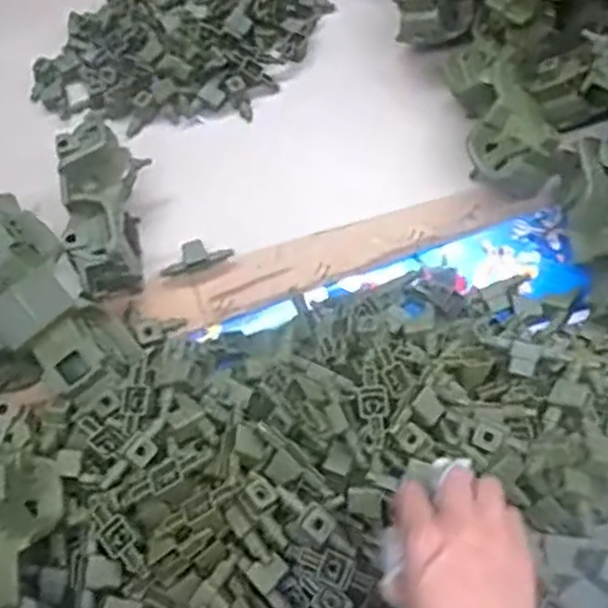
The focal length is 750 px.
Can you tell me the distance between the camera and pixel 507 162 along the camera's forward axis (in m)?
0.672

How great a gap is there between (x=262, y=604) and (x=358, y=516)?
89 mm

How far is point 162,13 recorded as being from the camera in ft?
2.704

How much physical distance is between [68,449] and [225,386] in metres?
0.130

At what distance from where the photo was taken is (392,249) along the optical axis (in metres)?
0.706

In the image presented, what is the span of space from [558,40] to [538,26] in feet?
0.088

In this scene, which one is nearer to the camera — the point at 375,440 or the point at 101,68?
the point at 375,440

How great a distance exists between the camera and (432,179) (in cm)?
97.8

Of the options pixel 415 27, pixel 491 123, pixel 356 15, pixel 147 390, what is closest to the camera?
pixel 147 390

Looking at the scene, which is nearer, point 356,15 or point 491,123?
point 491,123

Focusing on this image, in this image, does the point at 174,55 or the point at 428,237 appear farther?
the point at 174,55

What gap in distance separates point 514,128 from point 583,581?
1.270 ft

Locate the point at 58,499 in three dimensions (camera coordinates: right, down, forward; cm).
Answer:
(-17.5, 13.9, 53.7)

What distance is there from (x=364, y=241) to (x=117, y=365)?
0.842 ft

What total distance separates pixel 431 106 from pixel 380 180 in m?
0.115

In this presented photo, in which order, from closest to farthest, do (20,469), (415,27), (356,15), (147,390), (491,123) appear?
1. (20,469)
2. (147,390)
3. (491,123)
4. (415,27)
5. (356,15)

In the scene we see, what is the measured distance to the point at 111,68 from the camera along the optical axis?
2.715ft

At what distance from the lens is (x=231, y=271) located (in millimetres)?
706

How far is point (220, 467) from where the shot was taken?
1.762ft

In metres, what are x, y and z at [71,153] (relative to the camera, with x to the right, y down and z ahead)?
(-0.222, -0.143, 0.713)

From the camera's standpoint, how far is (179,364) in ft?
1.965

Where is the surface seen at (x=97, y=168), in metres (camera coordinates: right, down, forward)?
(-0.194, -0.128, 0.705)

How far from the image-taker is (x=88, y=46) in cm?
85.0
